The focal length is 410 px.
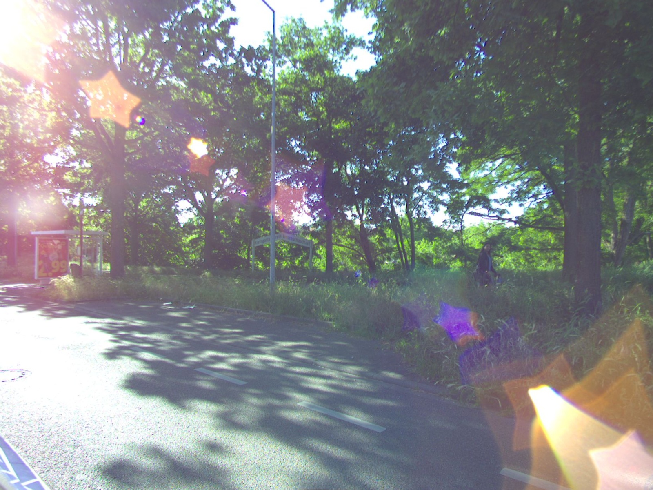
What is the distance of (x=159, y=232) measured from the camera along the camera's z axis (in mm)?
34083

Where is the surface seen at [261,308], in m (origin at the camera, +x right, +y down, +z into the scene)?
(-1.56, 1.48, 9.81)

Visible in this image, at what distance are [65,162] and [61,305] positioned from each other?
16.0 m

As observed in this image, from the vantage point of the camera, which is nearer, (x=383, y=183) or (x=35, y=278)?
(x=383, y=183)

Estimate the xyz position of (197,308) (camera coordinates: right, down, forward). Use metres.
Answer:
(-3.53, 1.69, 11.10)

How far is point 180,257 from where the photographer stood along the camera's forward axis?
119 ft

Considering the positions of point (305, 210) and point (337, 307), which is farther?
point (305, 210)

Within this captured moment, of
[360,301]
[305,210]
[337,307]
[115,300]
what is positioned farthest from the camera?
[305,210]

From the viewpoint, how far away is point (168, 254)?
107 feet

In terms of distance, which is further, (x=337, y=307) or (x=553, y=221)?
(x=553, y=221)

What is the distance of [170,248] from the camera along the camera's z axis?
33.9m

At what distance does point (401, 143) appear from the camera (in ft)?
17.8

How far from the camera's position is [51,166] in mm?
25129

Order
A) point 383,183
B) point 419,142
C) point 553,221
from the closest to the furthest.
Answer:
point 419,142 < point 383,183 < point 553,221

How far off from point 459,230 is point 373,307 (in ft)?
64.6

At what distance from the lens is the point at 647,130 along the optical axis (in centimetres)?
660

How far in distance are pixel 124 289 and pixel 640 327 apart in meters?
13.1

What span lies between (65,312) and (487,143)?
1113cm

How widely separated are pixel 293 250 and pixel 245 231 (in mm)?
3589

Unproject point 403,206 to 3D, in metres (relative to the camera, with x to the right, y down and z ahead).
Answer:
(5.08, -2.49, 27.00)

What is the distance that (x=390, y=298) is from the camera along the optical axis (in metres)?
8.17

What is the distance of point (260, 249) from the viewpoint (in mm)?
27363

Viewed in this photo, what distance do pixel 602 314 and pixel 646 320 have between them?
563mm
